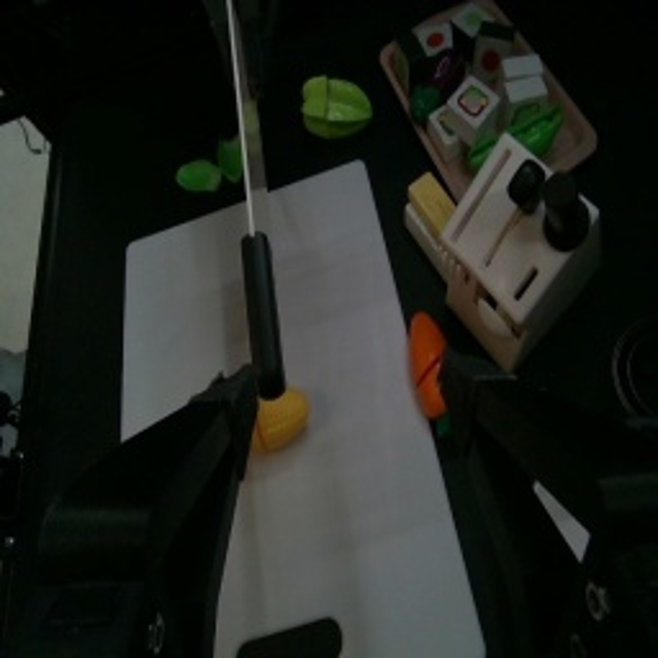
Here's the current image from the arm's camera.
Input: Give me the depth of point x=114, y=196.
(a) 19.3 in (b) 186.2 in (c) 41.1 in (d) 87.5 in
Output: a
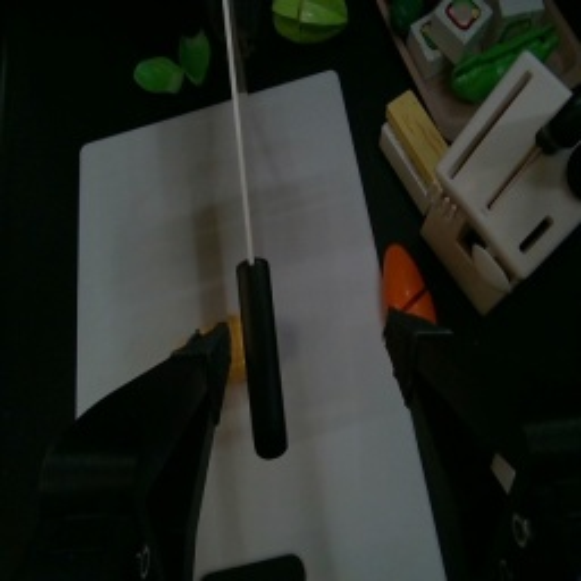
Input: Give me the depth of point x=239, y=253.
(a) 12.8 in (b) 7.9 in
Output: a
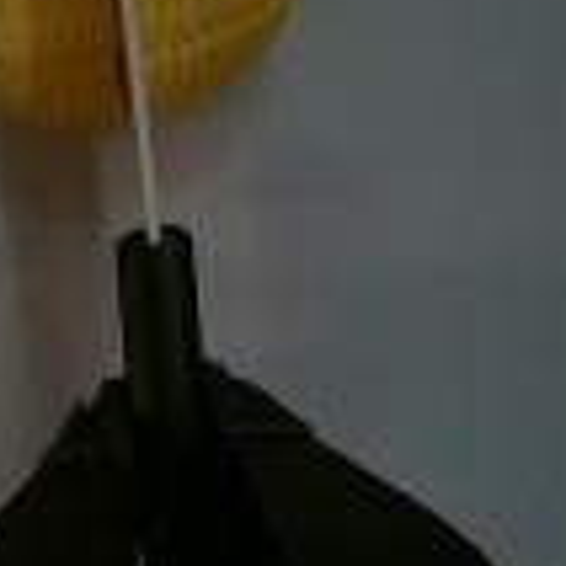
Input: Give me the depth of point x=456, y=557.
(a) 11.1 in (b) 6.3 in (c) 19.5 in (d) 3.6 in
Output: d
